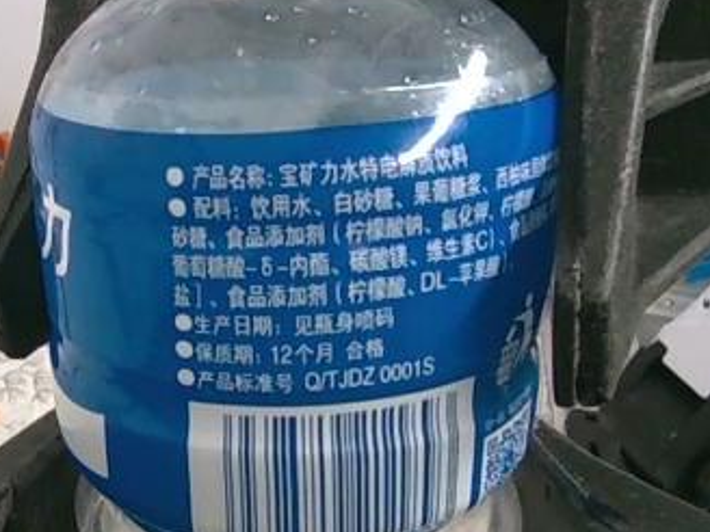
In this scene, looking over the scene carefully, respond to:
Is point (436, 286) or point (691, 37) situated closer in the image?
point (436, 286)

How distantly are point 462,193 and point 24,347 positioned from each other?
61 millimetres

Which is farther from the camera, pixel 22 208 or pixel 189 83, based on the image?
pixel 22 208

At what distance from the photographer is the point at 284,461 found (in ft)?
0.26

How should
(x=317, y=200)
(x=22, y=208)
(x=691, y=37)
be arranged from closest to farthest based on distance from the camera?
(x=317, y=200) < (x=22, y=208) < (x=691, y=37)

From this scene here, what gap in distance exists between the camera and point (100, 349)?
85 millimetres

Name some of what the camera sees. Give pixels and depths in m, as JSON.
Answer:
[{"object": "blue label", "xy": [321, 364], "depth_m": 0.077}]

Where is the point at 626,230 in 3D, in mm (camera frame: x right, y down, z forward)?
(28, -4, 89)

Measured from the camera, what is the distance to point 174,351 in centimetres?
7.9

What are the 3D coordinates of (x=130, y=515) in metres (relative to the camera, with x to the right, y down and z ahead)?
(-0.025, 0.027, 0.090)

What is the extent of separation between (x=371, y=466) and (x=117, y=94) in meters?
0.04

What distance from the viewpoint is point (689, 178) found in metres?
0.14

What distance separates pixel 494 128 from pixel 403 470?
3.4 centimetres

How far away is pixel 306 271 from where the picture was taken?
2.95 inches

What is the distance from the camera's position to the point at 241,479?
3.16 inches

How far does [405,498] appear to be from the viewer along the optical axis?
0.08m

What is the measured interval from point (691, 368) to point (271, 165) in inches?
19.03

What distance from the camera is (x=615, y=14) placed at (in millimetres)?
95
